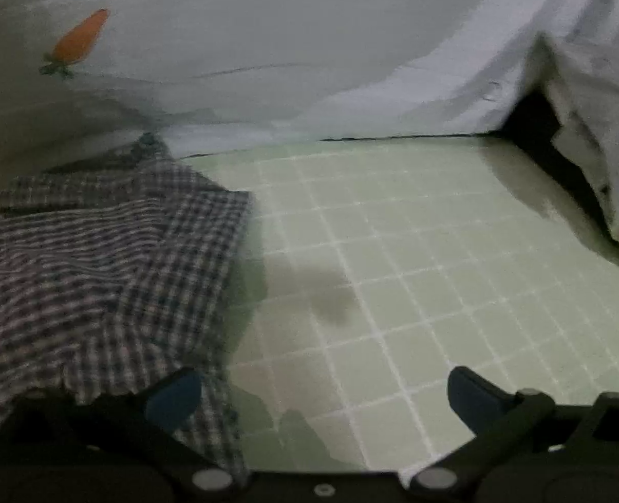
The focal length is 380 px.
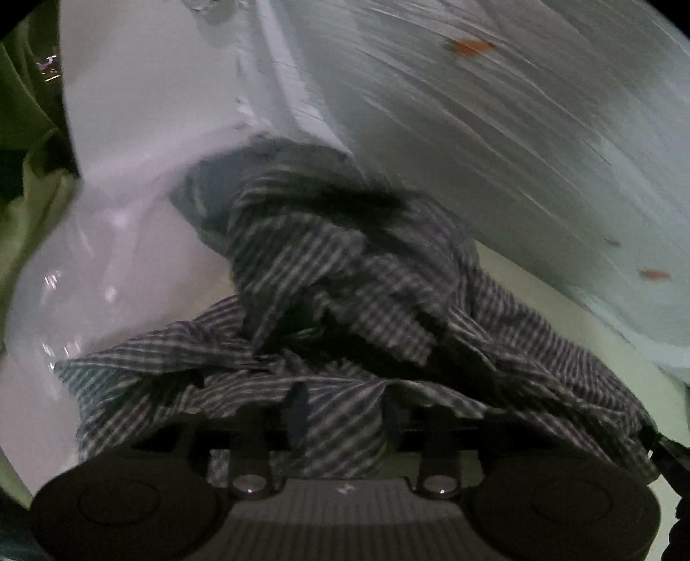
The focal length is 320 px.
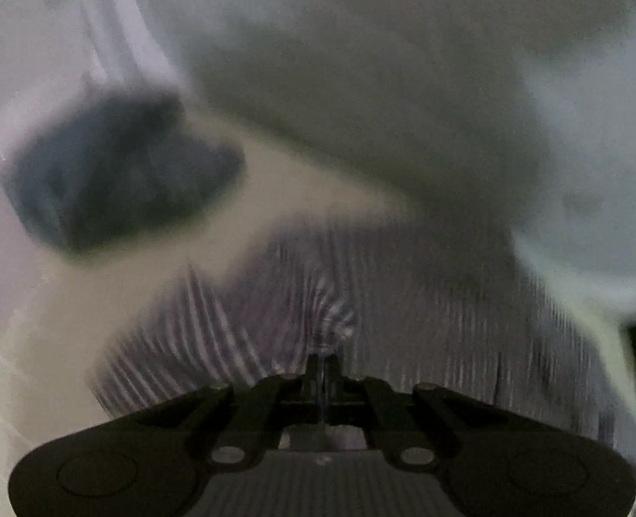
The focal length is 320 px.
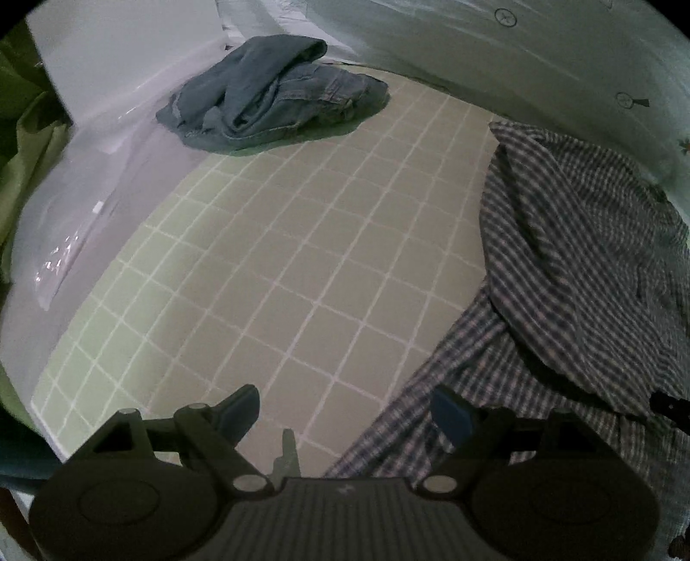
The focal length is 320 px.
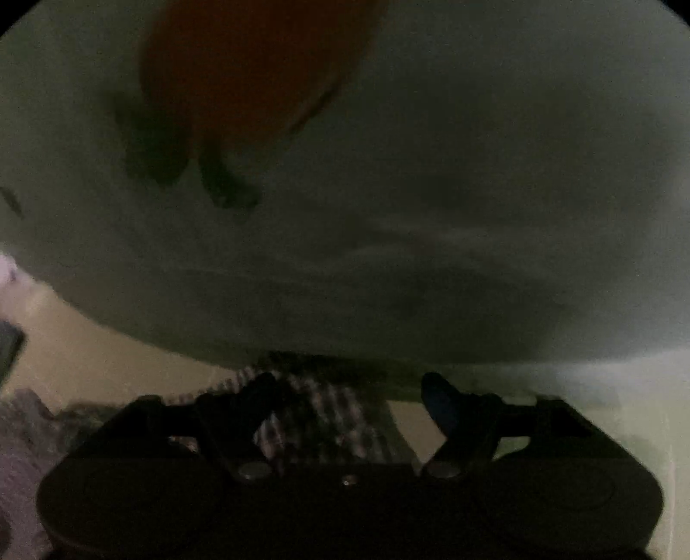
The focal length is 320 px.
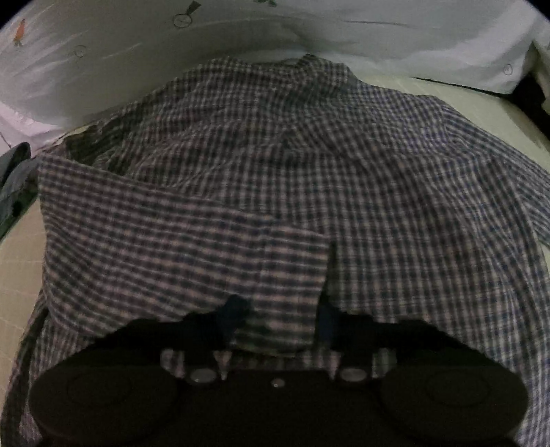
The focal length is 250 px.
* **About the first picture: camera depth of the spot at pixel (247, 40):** 291 millimetres
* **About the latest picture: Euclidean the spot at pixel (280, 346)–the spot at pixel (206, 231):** 84 millimetres
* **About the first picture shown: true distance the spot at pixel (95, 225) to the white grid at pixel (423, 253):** 262 millimetres
